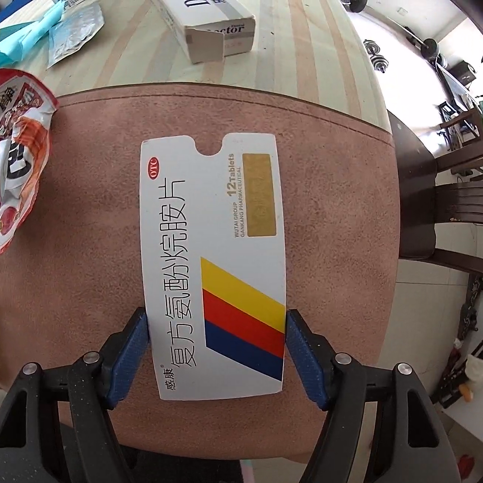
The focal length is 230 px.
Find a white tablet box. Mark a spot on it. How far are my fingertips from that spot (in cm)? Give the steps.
Where the fingertips would meet: pixel (218, 318), depth ≈ 12.9 cm
White tablet box: pixel (215, 260), depth ≈ 9.6 cm
Ahead = object depth - fingertip depth = 9.6 - 12.9 = -3.3 cm
Right of the fingertips ≈ -0.2 cm
Down from the fingertips ≈ -3.4 cm
Total distance = √(ahead² + right² + down²) = √((-3.3)² + (-0.2)² + (-3.4)²) = 4.7 cm
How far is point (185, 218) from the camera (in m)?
0.099
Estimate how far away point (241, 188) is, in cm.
9.8
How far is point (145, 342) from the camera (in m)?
0.100
